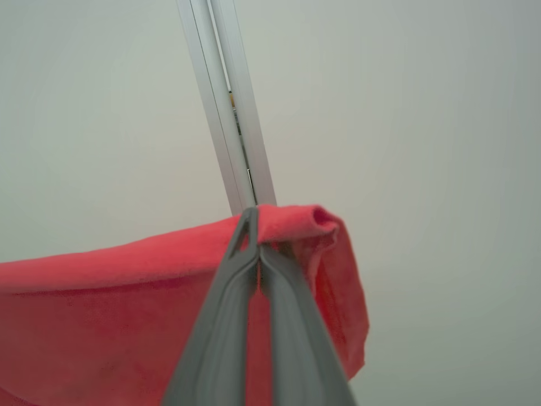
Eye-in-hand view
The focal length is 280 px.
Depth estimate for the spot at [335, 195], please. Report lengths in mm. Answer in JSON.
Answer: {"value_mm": 395}
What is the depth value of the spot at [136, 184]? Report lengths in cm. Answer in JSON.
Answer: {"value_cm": 42.9}
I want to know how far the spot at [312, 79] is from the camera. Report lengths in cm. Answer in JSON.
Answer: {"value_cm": 35.2}
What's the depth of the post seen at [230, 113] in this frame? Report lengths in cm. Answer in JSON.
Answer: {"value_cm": 38.4}
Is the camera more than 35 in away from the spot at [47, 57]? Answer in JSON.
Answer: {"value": false}
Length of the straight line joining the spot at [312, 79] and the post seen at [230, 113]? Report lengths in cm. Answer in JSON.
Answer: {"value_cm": 12.0}
